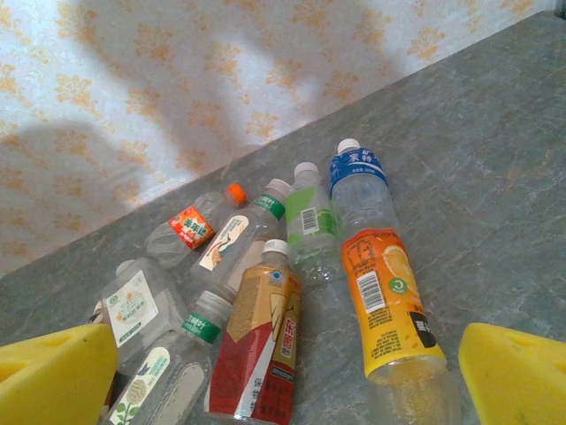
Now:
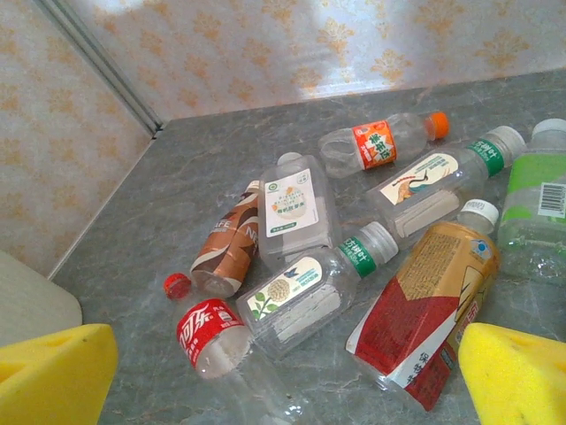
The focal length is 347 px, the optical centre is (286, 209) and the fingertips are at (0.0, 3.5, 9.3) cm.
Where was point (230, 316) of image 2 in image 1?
out of view
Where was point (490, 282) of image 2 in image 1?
[296, 298]
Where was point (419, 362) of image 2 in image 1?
[255, 388]
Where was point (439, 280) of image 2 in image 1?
[253, 314]
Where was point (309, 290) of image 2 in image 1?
[164, 377]
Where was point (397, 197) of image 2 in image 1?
[212, 263]
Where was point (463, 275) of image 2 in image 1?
[269, 302]
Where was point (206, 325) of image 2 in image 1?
out of view
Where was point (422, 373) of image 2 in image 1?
[261, 395]
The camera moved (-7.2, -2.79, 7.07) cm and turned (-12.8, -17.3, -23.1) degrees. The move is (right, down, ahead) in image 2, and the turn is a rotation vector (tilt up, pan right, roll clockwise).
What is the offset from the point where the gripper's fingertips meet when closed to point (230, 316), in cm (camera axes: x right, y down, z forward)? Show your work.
Match in image 1: out of view, so can't triangulate
Depth by eye ≈ 34.1 cm
Right of the camera = (x − centre x) × depth / focal length = (230 − 286) × 34.1 / 347 = -5.5 cm
Down from the camera = (y − centre y) × depth / focal length = (316 − 209) × 34.1 / 347 = 10.5 cm
From the fingertips = (right, down, depth) − fingertips = (-5.5, 10.5, 34.1) − (0.0, 3.5, 9.3) = (-5.5, 7.0, 24.8) cm
If I closed now, would that point be between the fingertips? no
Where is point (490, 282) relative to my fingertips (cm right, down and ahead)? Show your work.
Match in image 1: (296, 298)
Lens distortion: small
Corrected for the turn = (296, 298) rotated by (12.8, 17.3, 23.1) degrees = (379, 240)
Shift in x = 379 − 490 = -111 px
Pixels from centre = 379 − 286 = 93 px
Depth = (focal length × move right − pixels from centre × move ahead) / shift = (347 × (-7.2) − 93 × 7.07) / (-111) = (-2498.4 − 657.51) / (-111) = -3155.91 / (-111) = 28.4 cm
Right of the camera ≈ 16.8 cm
Down from the camera ≈ 6.1 cm
From the fingertips = (right, down, depth) − fingertips = (16.8, 6.1, 28.4) − (0.0, 3.5, 9.3) = (16.8, 2.6, 19.1) cm
If I closed now, would that point be between the fingertips? no
